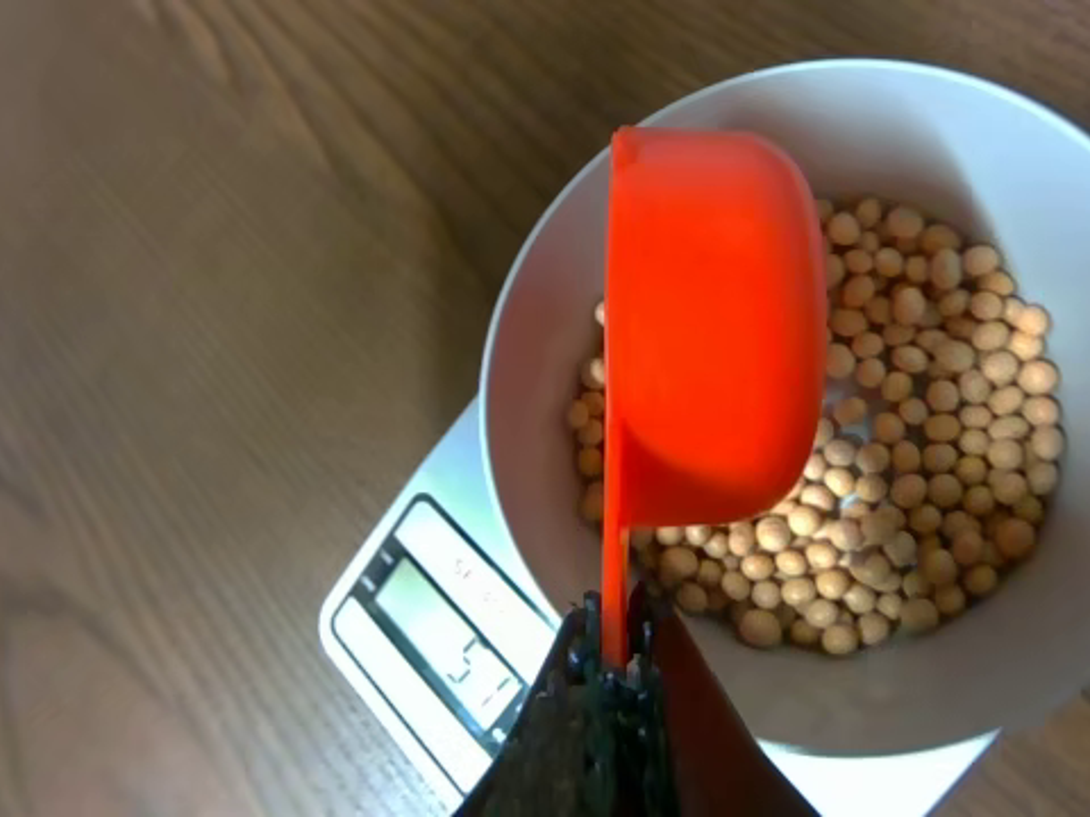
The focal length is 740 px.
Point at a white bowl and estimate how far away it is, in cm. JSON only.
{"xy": [904, 132], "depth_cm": 14.2}
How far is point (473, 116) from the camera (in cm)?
26.1
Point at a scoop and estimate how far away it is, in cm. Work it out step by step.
Location: (716, 253)
Opposite edges: (606, 396), (819, 398)
Apparent size = √((819 - 606)² + (398 - 396)²) = 213 px
Actual size ≈ 2.8 cm
Distance from the camera = focal length · actual size / apparent size = 740 · 2.8 / 213 = 9.7 cm
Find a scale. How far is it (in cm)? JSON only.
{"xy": [439, 620], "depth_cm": 21.0}
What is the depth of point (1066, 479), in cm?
13.9
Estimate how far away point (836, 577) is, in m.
0.15
